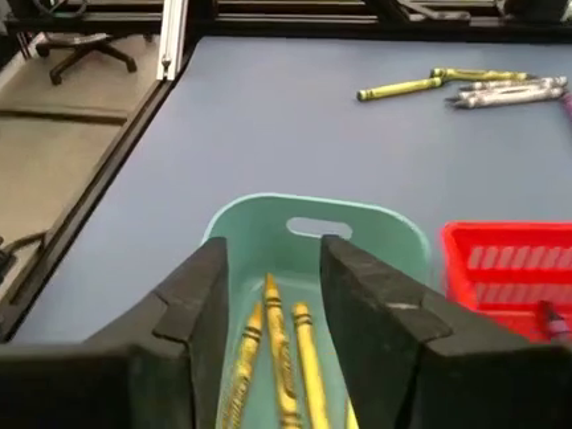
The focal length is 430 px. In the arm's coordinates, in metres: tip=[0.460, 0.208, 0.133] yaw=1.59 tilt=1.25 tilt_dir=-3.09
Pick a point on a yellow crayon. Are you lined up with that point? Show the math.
Yellow crayon: pixel (284, 380)
Where the gripper would land if lowered straight down: below the image
Offset right in the image ≈ 0.002 m
Offset up in the image ≈ 0.028 m
Image right, in the arm's axes = (cos(yaw), sin(yaw)) = (cos(1.59), sin(1.59)) = (-0.019, 1.000)
Image up, in the arm's axes = (-sin(yaw), cos(yaw)) = (-1.000, -0.019)
Move = offset right * image right + offset up * image up = 0.002 * (-0.019, 1.000) + 0.028 * (-1.000, -0.019) = (-0.028, 0.001) m
Target = tip + move = (0.460, 0.208) + (-0.028, 0.001) = (0.432, 0.209) m
Length of the move = sqrt((-0.028)^2 + 0.001^2) = 0.028 m
Lined up (within 0.02 m)? 0.028 >= 0.02, so no
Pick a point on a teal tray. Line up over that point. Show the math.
Teal tray: pixel (273, 225)
Where the gripper would land if lowered straight down: below the image
Offset right in the image ≈ 0.003 m
Offset up in the image ≈ 0.097 m
Image right, in the arm's axes = (cos(yaw), sin(yaw)) = (cos(1.59), sin(1.59)) = (-0.019, 1.000)
Image up, in the arm's axes = (-sin(yaw), cos(yaw)) = (-1.000, -0.019)
Move = offset right * image right + offset up * image up = 0.003 * (-0.019, 1.000) + 0.097 * (-1.000, -0.019) = (-0.097, 0.001) m
Target = tip + move = (0.460, 0.208) + (-0.097, 0.001) = (0.363, 0.209) m
Length of the move = sqrt((-0.097)^2 + 0.001^2) = 0.097 m
Lined up already (within 0.02 m)? 0.097 >= 0.02, so no
